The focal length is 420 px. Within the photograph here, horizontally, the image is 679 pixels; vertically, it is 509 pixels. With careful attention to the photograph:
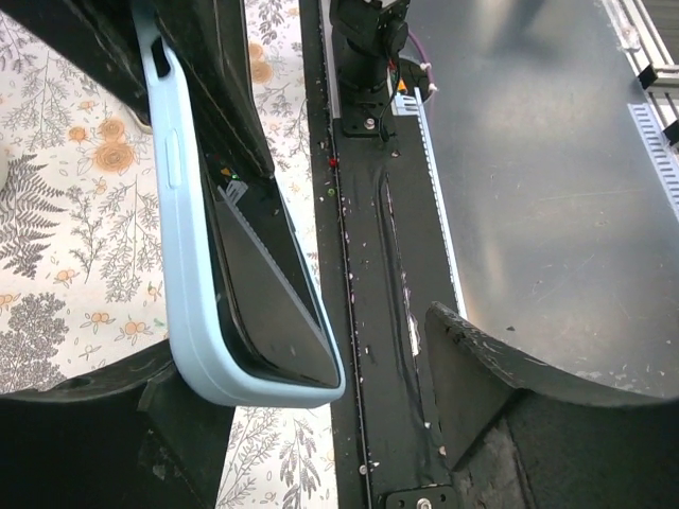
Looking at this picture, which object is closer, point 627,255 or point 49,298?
point 49,298

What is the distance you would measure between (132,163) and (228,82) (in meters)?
0.419

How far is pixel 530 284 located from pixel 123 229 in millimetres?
473

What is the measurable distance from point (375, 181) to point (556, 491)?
0.473m

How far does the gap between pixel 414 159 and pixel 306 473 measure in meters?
0.386

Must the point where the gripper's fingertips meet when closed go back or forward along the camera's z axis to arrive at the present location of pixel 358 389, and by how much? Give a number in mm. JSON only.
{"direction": "forward", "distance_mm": 274}

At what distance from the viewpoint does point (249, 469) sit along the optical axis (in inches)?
15.01

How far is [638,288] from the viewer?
1.665 ft

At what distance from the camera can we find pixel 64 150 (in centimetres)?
48.4

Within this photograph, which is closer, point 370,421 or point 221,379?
point 221,379

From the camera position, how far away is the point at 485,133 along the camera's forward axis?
57.3 centimetres

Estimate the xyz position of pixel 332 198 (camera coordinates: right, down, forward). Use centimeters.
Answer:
(-1.0, -7.4, 51.4)

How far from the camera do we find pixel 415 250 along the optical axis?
0.488 meters

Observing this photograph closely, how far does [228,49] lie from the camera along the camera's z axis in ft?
0.439

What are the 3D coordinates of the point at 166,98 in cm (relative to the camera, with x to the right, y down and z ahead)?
(-4.7, -4.3, 10.9)

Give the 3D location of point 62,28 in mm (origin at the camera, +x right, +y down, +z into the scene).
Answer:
(-73, -60, 107)

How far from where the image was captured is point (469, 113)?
1.913 feet

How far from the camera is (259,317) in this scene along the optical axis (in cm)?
10.3

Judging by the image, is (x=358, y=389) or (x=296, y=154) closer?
(x=358, y=389)

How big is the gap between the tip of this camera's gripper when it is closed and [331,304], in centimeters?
30.7

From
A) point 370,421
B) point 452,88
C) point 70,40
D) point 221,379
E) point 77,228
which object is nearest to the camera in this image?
point 221,379

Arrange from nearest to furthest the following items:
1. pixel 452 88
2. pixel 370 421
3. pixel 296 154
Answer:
pixel 370 421 → pixel 296 154 → pixel 452 88

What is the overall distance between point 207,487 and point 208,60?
11.8cm

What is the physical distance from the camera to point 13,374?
0.386m

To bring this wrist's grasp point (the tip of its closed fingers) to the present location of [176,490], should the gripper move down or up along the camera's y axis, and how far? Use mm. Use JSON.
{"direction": "down", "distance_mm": 29}

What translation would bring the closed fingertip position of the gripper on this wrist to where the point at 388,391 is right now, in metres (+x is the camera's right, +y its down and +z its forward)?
(0.051, 0.117, 0.274)

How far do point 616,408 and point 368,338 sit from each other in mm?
401
